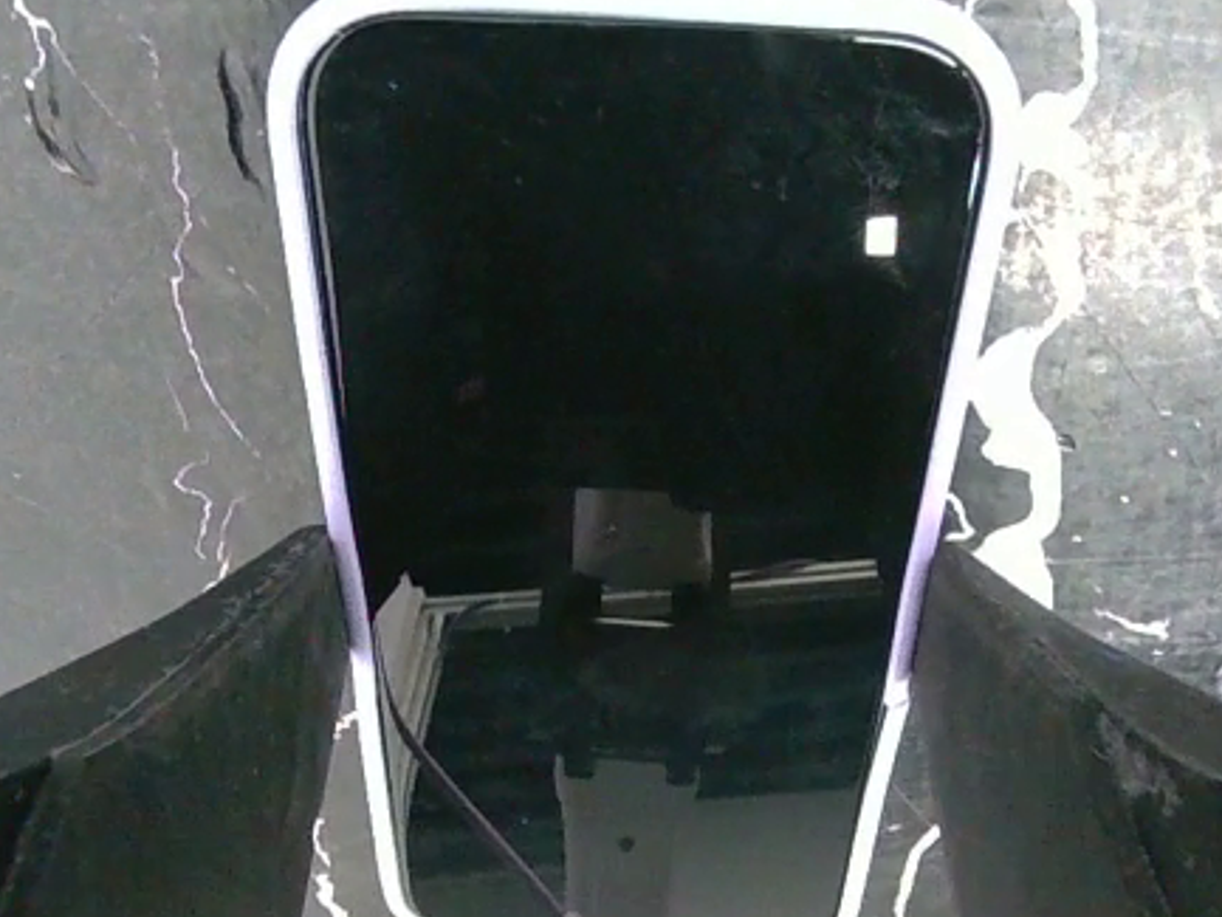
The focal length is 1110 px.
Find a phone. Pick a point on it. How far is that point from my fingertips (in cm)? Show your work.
Where the fingertips would meet: at (634, 561), depth ≈ 14.9 cm
Phone: at (647, 241), depth ≈ 11.8 cm
Ahead = object depth − fingertip depth = 11.8 − 14.9 = -3.1 cm
Right of the fingertips ≈ 0.2 cm
Down from the fingertips ≈ -3.8 cm
Total distance = √(ahead² + right² + down²) = √((-3.1)² + 0.2² + (-3.8)²) = 4.9 cm
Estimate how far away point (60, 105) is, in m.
0.123
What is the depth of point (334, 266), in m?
0.121
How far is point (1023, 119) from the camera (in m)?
0.117
